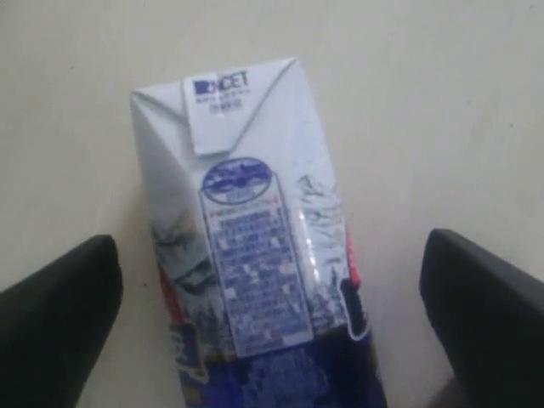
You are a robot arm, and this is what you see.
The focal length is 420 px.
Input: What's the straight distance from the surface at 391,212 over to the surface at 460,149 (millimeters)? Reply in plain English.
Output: In the real scene, the surface at 391,212 and the surface at 460,149 are separated by 32 millimeters, point to point.
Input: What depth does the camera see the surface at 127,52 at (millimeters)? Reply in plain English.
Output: Looking through the camera, the surface at 127,52 is about 150 millimeters away.
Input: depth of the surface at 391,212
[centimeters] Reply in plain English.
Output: The surface at 391,212 appears at a camera distance of 14.2 centimeters.
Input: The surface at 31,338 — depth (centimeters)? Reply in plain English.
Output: Relative to the camera, the surface at 31,338 sits at a depth of 7.1 centimeters.
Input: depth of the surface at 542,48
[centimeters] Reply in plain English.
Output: Seen from the camera, the surface at 542,48 lies at a depth of 14.5 centimeters.
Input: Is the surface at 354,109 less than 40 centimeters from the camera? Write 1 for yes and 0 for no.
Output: 1
